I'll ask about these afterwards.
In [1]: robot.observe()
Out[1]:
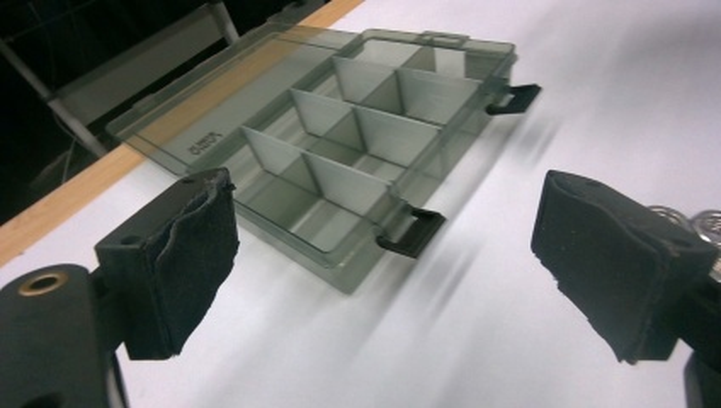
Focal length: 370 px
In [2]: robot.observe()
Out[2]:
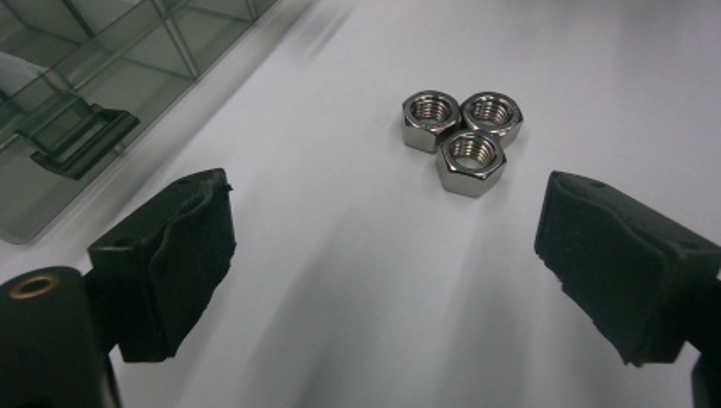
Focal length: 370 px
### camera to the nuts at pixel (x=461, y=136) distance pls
13.2 centimetres

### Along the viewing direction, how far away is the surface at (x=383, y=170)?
13.9 centimetres

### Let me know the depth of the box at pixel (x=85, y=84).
12.7 centimetres

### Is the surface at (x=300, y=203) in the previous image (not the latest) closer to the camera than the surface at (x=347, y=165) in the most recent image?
no

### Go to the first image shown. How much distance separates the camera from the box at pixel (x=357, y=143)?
25.7 centimetres

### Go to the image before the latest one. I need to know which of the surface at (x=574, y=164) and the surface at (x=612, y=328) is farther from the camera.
the surface at (x=574, y=164)

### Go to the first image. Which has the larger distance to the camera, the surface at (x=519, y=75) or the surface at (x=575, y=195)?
the surface at (x=519, y=75)

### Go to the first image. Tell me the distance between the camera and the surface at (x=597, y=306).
7.6 centimetres

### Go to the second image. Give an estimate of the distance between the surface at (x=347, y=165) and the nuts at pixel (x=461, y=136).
4.3 centimetres

